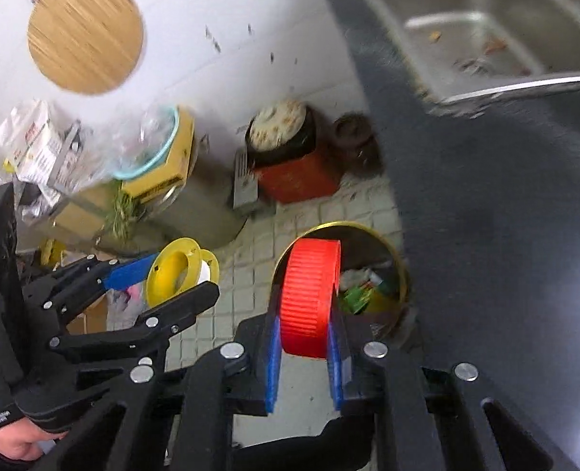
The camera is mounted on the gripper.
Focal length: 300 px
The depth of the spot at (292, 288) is 11 cm.
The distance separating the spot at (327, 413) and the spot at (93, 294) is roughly 92 cm.
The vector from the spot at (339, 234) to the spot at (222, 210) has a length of 69 cm.
